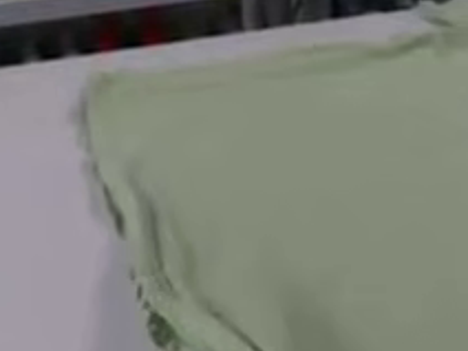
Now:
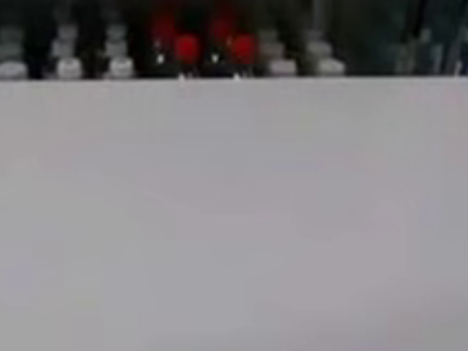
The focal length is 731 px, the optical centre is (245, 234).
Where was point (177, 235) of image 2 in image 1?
[34, 132]
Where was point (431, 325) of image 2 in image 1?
[168, 152]
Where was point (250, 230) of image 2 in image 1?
[78, 125]
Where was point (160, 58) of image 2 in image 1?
hidden
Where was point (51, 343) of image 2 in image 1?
out of view
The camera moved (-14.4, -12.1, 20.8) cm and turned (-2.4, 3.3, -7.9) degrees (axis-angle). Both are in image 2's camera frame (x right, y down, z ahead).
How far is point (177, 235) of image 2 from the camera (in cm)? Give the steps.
In image 1: (34, 132)
Lens distortion: small
Corrected for the turn = (34, 132) rotated by (2.4, -3.3, 7.9) degrees = (5, 67)
Disparity in x = 5 - 177 = -172 px
Pixels from centre = 5 - 245 = -240 px
Depth = (focal length · move right - pixels from centre · move ahead) / disparity = (731 · (-14.4) - (-240) · 20.8) / (-172) = (-10526.4 - (-4992)) / (-172) = -5534.4 / (-172) = 32.2 cm
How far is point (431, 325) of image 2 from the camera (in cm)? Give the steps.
In image 1: (168, 152)
Lens distortion: small
Corrected for the turn = (168, 152) rotated by (2.4, -3.3, 7.9) degrees = (139, 107)
Disparity in x = 139 - 431 = -292 px
Pixels from centre = 139 - 245 = -106 px
Depth = (focal length · move right - pixels from centre · move ahead) / disparity = (731 · (-14.4) - (-106) · 20.8) / (-292) = (-10526.4 - (-2204.8)) / (-292) = -8321.6 / (-292) = 28.5 cm
